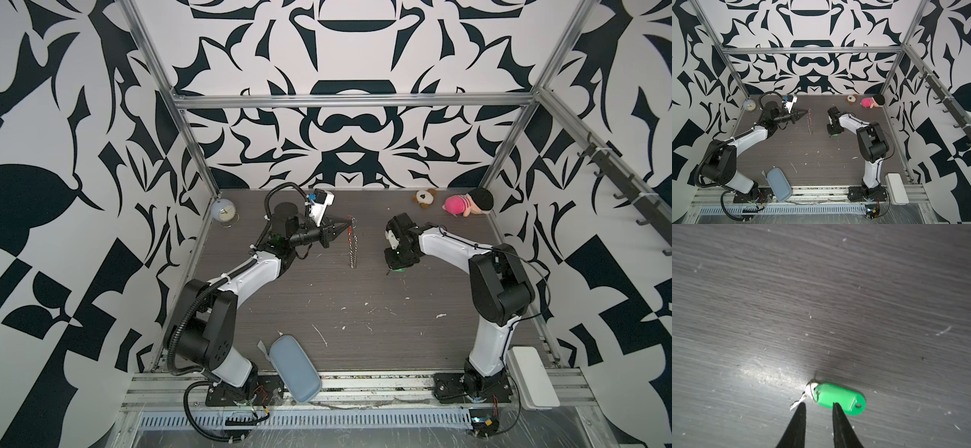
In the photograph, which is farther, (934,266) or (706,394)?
(706,394)

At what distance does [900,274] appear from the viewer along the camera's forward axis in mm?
95

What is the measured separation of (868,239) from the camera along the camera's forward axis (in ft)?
0.300

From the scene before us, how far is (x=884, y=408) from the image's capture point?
11.7cm

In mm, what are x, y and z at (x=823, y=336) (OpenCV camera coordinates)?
(1, 0, 107)

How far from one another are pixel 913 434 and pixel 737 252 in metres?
0.216

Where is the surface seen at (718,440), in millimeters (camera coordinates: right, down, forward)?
(-114, 108, 134)

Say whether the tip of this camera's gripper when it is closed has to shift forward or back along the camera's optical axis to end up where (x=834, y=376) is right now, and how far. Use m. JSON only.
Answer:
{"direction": "forward", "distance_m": 0.020}

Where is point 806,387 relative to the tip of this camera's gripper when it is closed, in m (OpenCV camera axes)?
(-0.011, -0.006, 0.023)

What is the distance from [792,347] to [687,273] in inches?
4.04

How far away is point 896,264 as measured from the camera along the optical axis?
3.70 inches

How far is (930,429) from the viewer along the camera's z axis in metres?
0.119

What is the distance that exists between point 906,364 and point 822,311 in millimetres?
83

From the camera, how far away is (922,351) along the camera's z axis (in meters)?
0.105

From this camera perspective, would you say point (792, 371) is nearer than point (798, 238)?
No

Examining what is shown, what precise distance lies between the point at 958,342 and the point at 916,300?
4.8 centimetres

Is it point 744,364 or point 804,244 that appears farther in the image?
point 744,364

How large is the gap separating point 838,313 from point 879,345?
0.141ft

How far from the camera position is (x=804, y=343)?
0.109 metres

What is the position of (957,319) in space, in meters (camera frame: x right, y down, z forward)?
(0.106, -0.012, 0.100)

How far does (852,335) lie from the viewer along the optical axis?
0.106 m

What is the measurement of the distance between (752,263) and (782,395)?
110mm

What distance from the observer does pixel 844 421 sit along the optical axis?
0.226ft

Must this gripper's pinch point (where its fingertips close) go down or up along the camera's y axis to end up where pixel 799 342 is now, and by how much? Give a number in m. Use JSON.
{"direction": "up", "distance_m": 0.046}

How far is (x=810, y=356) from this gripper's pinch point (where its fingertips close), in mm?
39
